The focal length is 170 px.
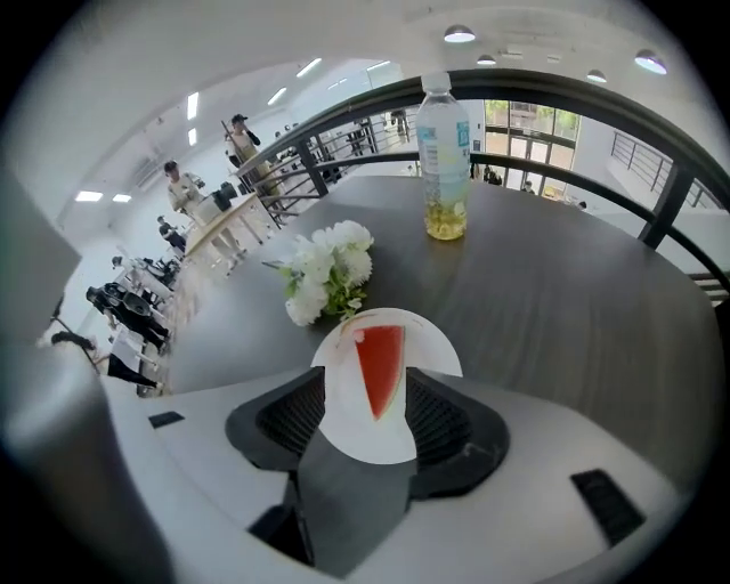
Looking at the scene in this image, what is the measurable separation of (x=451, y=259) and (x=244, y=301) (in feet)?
1.258

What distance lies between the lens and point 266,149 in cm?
85.8

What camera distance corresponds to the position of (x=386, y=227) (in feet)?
1.027

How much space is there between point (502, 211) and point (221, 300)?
62.5 cm

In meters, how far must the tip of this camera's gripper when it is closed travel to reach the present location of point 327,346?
0.094

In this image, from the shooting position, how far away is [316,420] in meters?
0.085

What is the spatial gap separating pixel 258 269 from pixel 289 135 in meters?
0.805

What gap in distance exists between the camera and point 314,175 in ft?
2.808

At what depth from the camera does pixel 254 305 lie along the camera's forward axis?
0.294 m

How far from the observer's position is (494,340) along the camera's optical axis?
14.8cm

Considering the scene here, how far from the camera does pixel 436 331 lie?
0.165m

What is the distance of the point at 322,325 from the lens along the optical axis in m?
0.224

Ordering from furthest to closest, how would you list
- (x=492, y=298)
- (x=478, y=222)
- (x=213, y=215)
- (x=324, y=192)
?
(x=213, y=215)
(x=324, y=192)
(x=478, y=222)
(x=492, y=298)

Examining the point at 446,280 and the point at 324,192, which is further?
the point at 324,192

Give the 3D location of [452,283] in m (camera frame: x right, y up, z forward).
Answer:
(0.109, 0.005, 0.201)

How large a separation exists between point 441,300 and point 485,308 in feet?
0.166

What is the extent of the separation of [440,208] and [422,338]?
168 mm

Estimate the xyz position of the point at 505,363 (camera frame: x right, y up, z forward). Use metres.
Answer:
(0.137, -0.074, 0.132)

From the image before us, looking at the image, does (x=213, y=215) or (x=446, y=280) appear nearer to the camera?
(x=446, y=280)

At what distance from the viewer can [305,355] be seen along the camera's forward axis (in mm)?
204

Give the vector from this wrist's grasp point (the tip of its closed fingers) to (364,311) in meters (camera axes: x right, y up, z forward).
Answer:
(0.007, 0.024, 0.096)

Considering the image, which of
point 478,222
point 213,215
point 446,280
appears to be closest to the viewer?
point 446,280

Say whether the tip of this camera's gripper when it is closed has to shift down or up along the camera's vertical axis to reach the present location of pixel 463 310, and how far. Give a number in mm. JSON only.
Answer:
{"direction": "up", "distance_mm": 27}

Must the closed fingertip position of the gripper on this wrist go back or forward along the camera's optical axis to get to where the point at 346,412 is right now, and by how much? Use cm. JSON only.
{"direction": "forward", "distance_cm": 3.7}

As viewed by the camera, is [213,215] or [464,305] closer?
[464,305]

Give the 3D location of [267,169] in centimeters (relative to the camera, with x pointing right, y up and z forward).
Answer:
(-124.2, 150.8, 178.3)

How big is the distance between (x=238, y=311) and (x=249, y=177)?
2.215 metres
